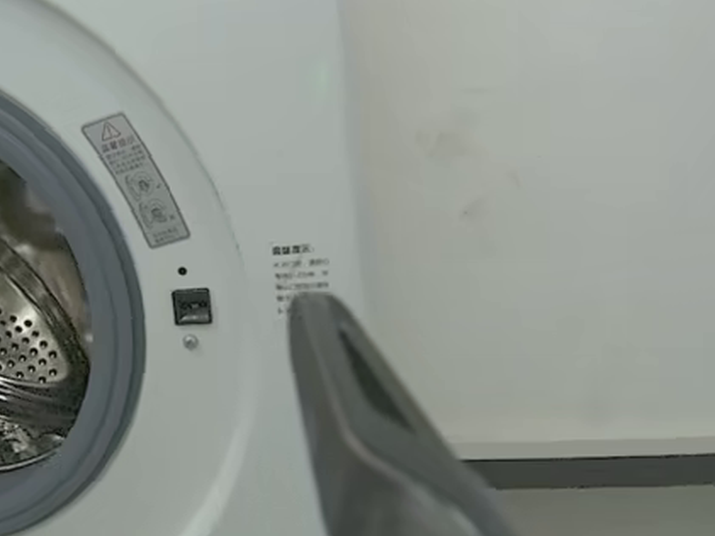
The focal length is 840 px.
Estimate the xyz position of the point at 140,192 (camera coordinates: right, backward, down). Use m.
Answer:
(-0.122, -0.471, -0.044)

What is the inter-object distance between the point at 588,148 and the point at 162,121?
2.342 ft

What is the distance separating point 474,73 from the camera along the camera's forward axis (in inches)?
40.83

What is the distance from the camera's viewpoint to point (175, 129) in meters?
0.453

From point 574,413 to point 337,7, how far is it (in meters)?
0.846

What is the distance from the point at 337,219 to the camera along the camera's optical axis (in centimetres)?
46.1

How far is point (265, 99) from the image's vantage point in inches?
17.34

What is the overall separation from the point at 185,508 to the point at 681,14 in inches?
31.27

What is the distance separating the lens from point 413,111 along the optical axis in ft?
3.432

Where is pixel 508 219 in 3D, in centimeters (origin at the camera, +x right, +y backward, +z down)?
(17.0, -109.0, -5.9)

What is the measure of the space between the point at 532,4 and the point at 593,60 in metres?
0.093

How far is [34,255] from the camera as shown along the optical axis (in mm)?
833

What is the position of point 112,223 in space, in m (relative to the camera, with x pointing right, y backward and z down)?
(-0.141, -0.477, -0.027)

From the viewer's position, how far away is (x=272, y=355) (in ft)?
1.572

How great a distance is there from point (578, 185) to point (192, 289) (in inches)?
27.19

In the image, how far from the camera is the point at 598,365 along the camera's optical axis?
3.770 feet

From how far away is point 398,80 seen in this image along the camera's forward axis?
40.70 inches

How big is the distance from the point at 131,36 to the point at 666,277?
2.760 ft
